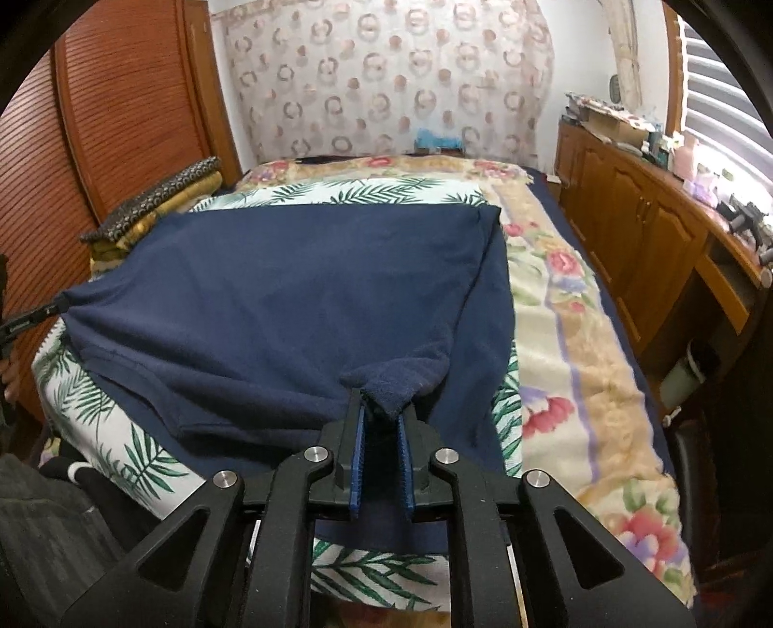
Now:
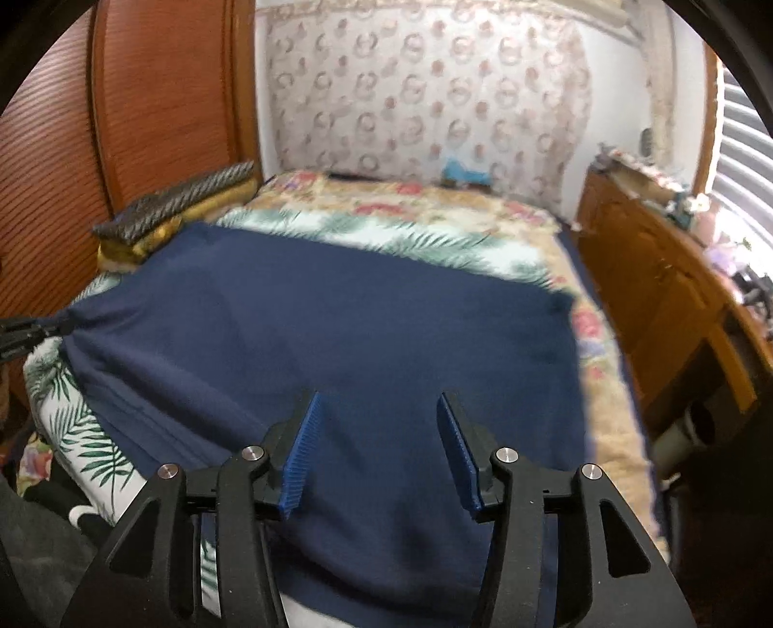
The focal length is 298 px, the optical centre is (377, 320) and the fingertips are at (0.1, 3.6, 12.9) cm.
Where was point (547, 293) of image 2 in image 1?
[474, 209]
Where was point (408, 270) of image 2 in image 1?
[344, 213]
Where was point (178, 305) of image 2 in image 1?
[156, 277]
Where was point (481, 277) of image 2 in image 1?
[411, 205]
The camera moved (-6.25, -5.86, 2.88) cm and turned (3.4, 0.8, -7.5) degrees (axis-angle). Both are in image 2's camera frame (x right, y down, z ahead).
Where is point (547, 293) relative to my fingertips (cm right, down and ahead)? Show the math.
Match in image 1: (474, 209)
Lens distortion: too large to triangulate
Depth by eye ≈ 26.1 cm
Right of the camera ≈ 16.9 cm
Down from the camera ≈ -2.6 cm
From the fingertips = (right, down, depth) - fingertips = (16.9, -2.6, 26.1) - (0.1, 3.6, 12.9) = (16.8, -6.2, 13.2) cm
Would the fingertips close on that exact spot? no
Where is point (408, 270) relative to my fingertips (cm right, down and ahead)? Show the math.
Match in image 1: (344, 213)
Lens distortion: small
Without the rotation = (344, 213) rotated by (-3.4, -0.8, 7.5) degrees = (353, 229)
Shift in x = 353 - 408 = -55 px
Pixels from centre = 353 - 377 = -24 px
Depth = (focal length * move right - pixels from centre * move ahead) / shift = (298 * (-6.25) - (-24) * 2.88) / (-55) = (-1862.5 - (-69.12)) / (-55) = -1793.38 / (-55) = 32.6 cm
Right of the camera = (x - centre x) * depth / focal length = (408 - 377) * 32.6 / 298 = 3.4 cm
Down from the camera = (y - centre y) * depth / focal length = (270 - 320) * 32.6 / 298 = -5.5 cm
From the fingertips = (right, down, depth) - fingertips = (3.4, -5.5, 32.6) - (0.1, 3.6, 12.9) = (3.3, -9.1, 19.7) cm
Would the fingertips close on that exact spot? no
